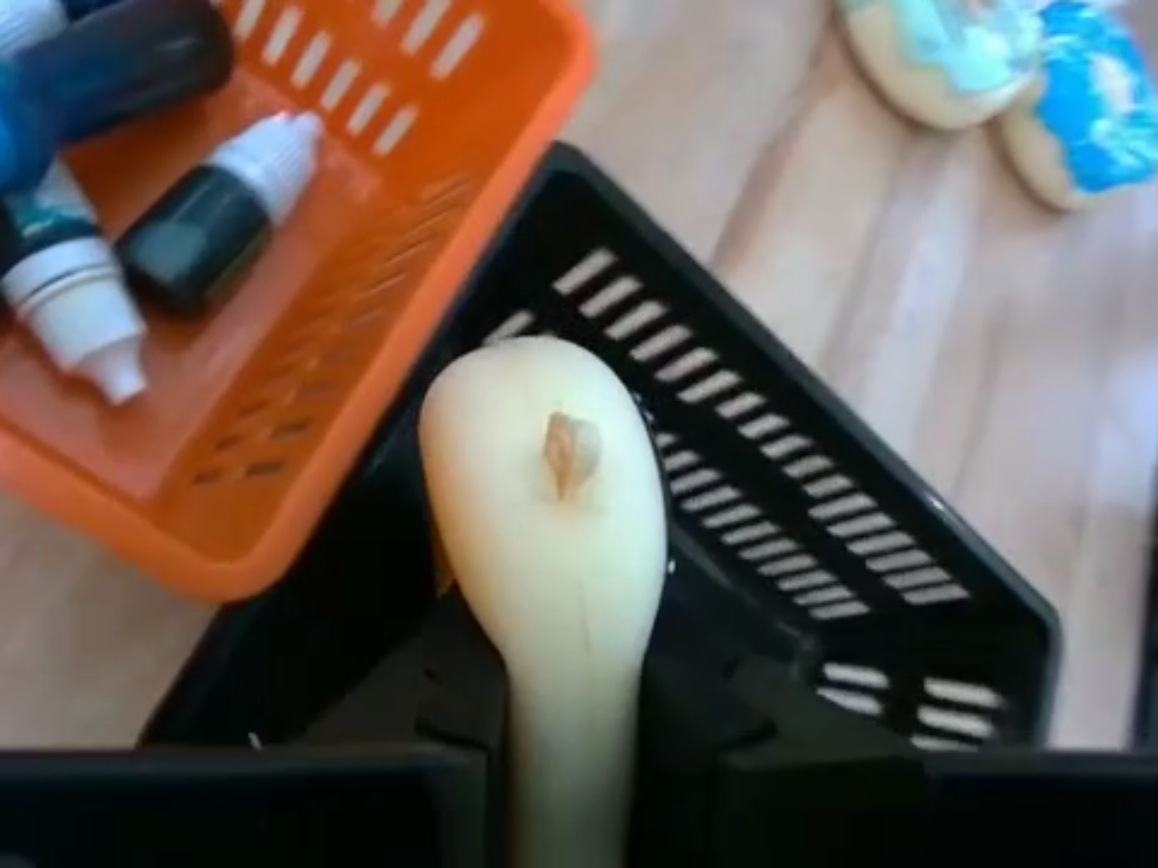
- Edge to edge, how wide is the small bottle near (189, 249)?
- 0.7 in
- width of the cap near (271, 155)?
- 0.5 in
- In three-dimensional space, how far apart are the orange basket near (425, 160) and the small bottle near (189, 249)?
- 2.0 in
